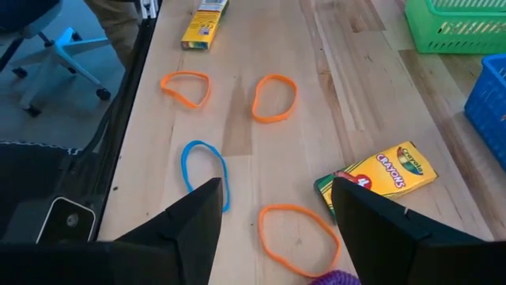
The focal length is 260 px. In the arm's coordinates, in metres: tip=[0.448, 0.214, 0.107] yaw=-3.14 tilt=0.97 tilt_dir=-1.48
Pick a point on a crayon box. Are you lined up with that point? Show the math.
Crayon box: pixel (396, 171)
Spot straight below the gripper: (288, 245)
Error right in the image ≈ 0.094 m
Error up in the image ≈ 0.055 m
Image right, in the arm's axes = (cos(yaw), sin(yaw)) = (cos(-3.14), sin(-3.14)) = (-1.000, -0.002)
Image up, in the arm's axes = (-sin(yaw), cos(yaw)) = (0.002, -1.000)
Move = error right × image right + error up × image up = 0.094 × (-1.000, -0.002) + 0.055 × (0.002, -1.000) = (-0.094, -0.055) m
New position = tip + move = (0.448, 0.214) + (-0.094, -0.055) = (0.354, 0.159) m
Length of the move = √((-0.094)² + (-0.055)²) = 0.109 m
Lined up (within 0.02 m)? 0.109 ≥ 0.02, so no
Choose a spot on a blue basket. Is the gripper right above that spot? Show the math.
Blue basket: pixel (485, 105)
Spot straight below the gripper: (288, 245)
Error right in the image ≈ 0.181 m
Error up in the image ≈ 0.107 m
Image right, in the arm's axes = (cos(yaw), sin(yaw)) = (cos(-3.14), sin(-3.14)) = (-1.000, -0.002)
Image up, in the arm's axes = (-sin(yaw), cos(yaw)) = (0.002, -1.000)
Move = error right × image right + error up × image up = 0.181 × (-1.000, -0.002) + 0.107 × (0.002, -1.000) = (-0.181, -0.107) m
New position = tip + move = (0.448, 0.214) + (-0.181, -0.107) = (0.267, 0.107) m
Length of the move = √((-0.181)² + (-0.107)²) = 0.210 m
Lined up (within 0.02 m)? 0.210 ≥ 0.02, so no
